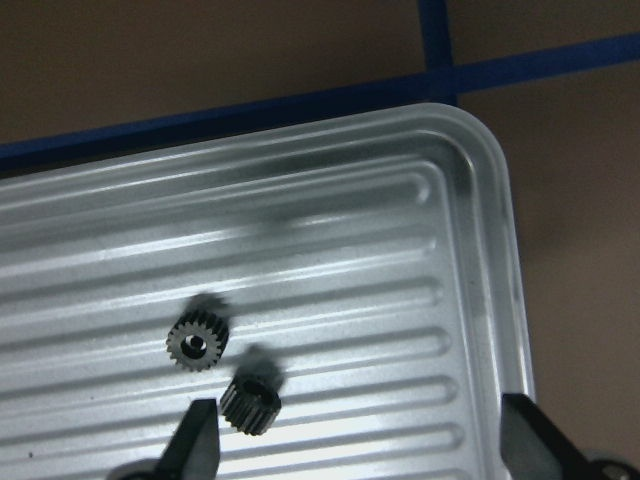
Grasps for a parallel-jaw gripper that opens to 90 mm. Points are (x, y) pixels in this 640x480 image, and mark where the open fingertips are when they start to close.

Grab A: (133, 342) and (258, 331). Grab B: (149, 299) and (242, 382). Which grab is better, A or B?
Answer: A

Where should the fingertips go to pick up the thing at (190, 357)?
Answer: [[134, 332], [257, 351]]

